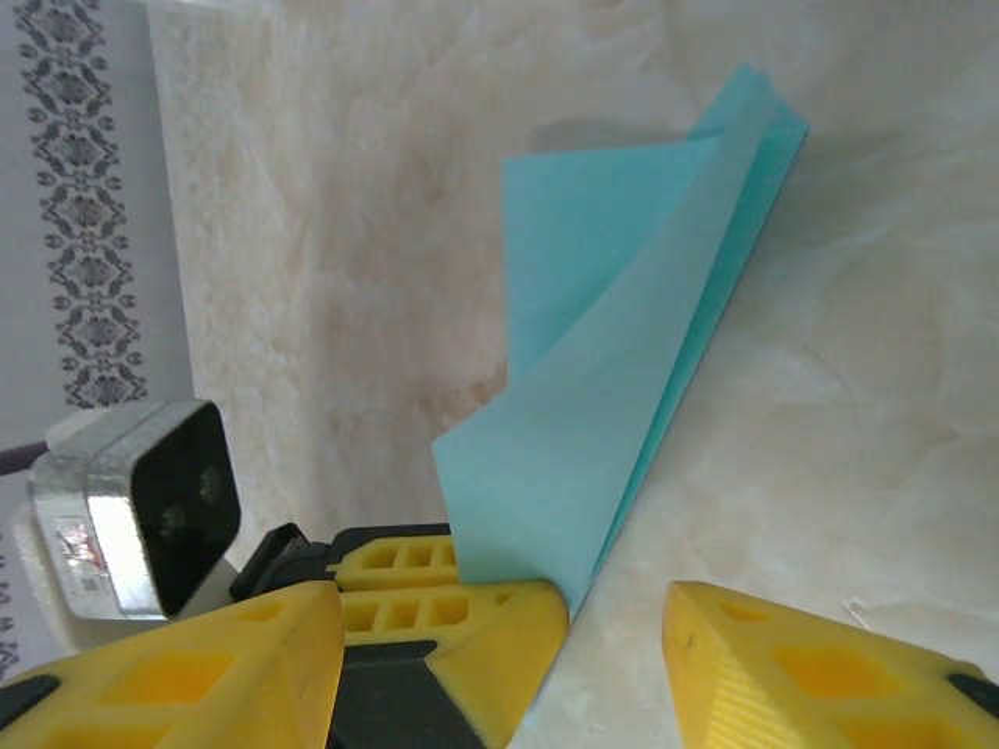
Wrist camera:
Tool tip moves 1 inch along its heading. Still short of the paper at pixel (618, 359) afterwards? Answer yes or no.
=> yes
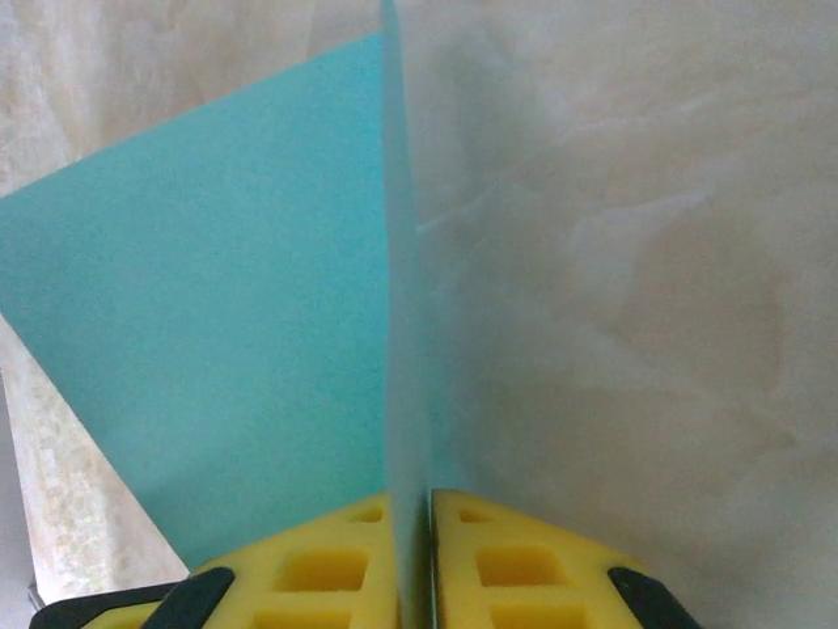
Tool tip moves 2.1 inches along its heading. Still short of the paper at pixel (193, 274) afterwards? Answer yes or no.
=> no
